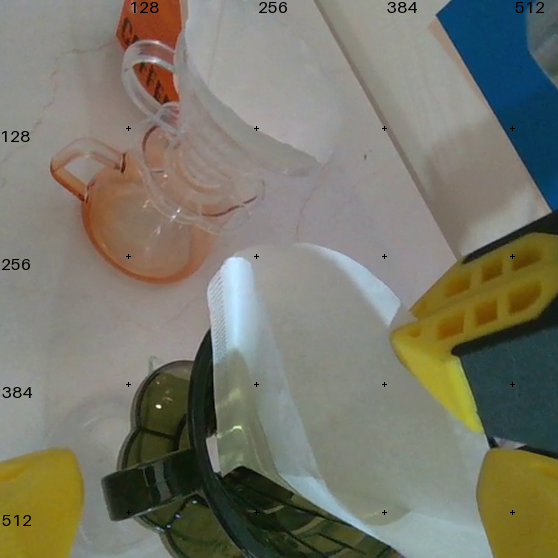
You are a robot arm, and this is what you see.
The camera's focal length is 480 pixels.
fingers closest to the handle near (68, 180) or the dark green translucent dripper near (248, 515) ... the dark green translucent dripper
